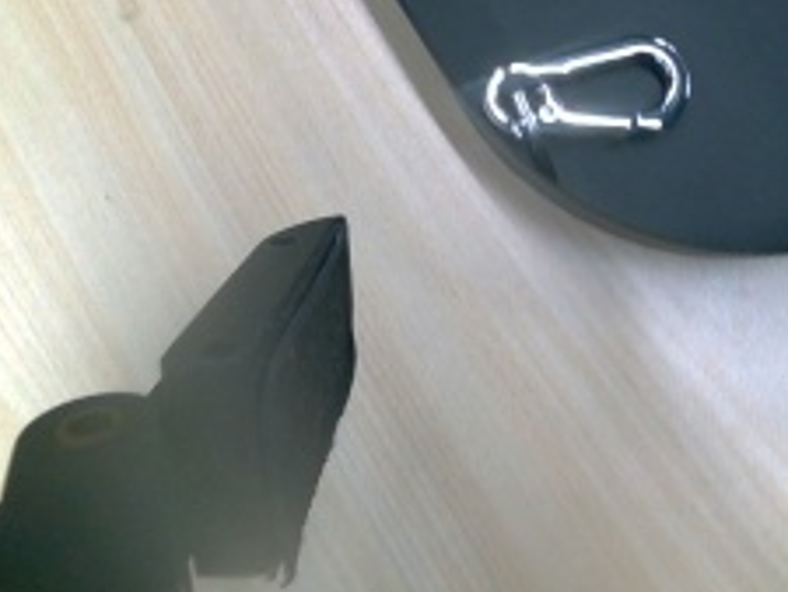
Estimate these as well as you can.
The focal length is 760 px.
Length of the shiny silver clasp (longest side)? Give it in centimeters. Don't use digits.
five centimetres
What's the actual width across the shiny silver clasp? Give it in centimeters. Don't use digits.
two centimetres
